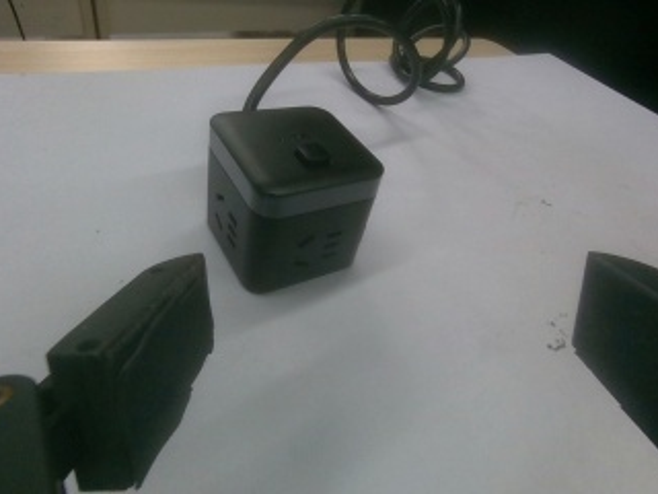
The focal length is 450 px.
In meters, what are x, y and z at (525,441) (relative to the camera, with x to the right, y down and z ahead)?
(0.078, 0.078, 0.173)

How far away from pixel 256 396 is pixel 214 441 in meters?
0.021

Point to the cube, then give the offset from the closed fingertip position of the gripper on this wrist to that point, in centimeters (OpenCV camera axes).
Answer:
(293, 196), offset (-2.8, -2.6, 5.3)

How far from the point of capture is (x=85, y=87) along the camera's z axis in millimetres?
289

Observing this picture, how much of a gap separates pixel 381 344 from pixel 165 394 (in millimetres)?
130

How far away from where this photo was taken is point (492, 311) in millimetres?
221

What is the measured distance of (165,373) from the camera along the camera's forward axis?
7.3 centimetres

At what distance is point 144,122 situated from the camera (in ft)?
0.904

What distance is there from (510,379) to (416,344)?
0.045m

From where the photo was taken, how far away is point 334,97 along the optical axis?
351 millimetres

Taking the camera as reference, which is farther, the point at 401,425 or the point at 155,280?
the point at 401,425

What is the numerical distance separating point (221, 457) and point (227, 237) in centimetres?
9.1

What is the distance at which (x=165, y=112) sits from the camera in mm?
287

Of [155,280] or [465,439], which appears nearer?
[155,280]

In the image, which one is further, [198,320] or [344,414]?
[344,414]

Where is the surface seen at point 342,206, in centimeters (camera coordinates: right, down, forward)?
(0.6, -1.7, 18.5)

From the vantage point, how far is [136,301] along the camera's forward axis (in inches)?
2.89

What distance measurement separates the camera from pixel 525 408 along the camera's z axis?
0.604ft
